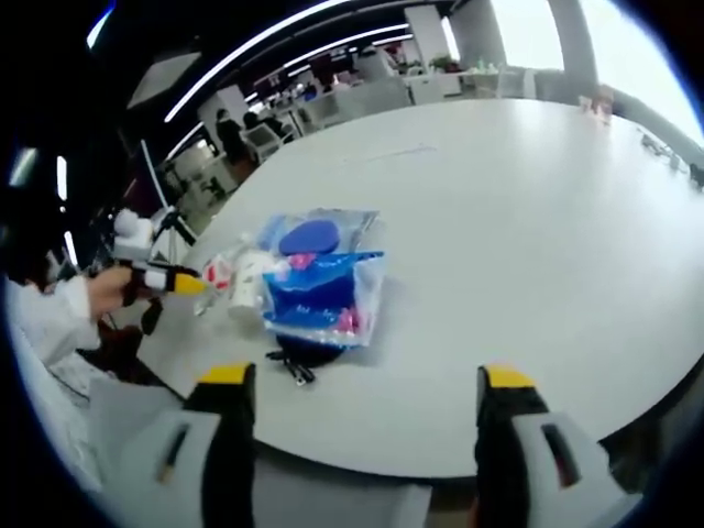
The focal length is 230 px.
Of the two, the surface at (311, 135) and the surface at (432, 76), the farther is the surface at (432, 76).
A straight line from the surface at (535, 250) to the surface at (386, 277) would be 185 millimetres long.
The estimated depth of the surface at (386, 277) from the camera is 265 millimetres.
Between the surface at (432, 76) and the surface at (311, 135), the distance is 2343 millimetres.
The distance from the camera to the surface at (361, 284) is 199 millimetres.
